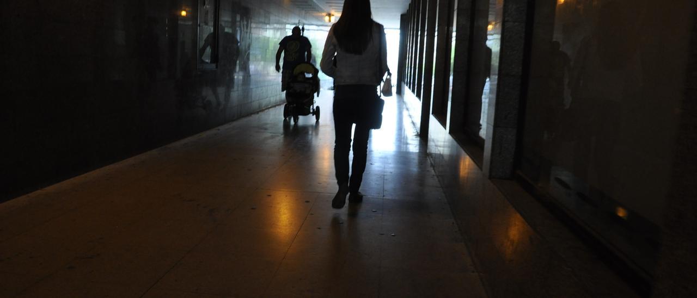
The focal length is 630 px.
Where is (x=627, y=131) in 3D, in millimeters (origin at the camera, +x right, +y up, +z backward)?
(998, 61, -2270)

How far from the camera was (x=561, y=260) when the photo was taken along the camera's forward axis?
2252mm

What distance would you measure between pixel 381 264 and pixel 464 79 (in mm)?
2883

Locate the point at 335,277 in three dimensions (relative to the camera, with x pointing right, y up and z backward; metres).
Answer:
(-0.07, -0.74, -3.63)

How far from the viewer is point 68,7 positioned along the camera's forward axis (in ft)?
18.7

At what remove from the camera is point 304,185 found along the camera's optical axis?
6156 millimetres

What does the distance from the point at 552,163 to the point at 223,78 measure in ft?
29.4

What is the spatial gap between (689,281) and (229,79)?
35.6 ft

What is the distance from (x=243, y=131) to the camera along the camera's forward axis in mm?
10508

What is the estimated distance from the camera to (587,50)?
276cm

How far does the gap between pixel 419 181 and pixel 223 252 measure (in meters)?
3.04

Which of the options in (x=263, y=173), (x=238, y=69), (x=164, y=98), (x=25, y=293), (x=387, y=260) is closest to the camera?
(x=25, y=293)

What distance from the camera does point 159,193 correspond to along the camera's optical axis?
5.56m

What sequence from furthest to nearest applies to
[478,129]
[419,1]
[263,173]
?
[419,1]
[263,173]
[478,129]

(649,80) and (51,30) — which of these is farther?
(51,30)

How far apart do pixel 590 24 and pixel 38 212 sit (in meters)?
4.04

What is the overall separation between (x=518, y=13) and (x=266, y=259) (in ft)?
6.93

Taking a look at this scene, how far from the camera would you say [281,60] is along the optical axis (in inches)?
679

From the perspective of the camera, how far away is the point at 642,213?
6.91ft

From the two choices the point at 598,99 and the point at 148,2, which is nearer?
the point at 598,99

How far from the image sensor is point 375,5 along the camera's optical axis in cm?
2234

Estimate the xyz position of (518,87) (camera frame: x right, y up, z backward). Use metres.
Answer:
(1.01, 0.37, -3.78)

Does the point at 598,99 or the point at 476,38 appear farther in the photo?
the point at 476,38
